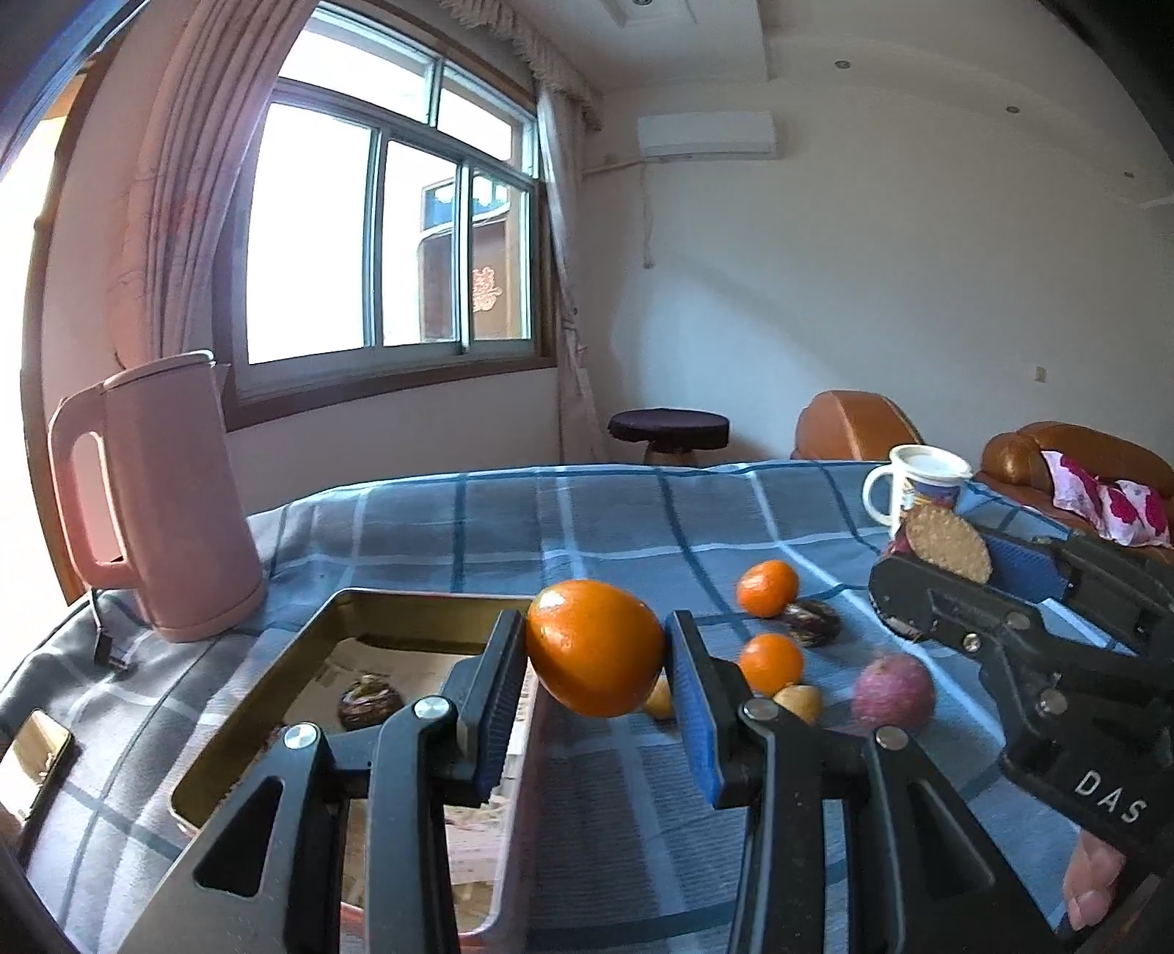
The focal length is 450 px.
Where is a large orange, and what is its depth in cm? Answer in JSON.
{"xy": [593, 641], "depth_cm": 10.3}
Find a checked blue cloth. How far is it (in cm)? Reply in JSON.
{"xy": [637, 862], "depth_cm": 14.2}
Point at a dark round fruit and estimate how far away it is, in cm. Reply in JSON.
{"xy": [813, 621], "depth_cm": 26.7}
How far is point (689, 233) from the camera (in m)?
2.22
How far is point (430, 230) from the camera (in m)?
1.51
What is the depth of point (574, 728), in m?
0.22
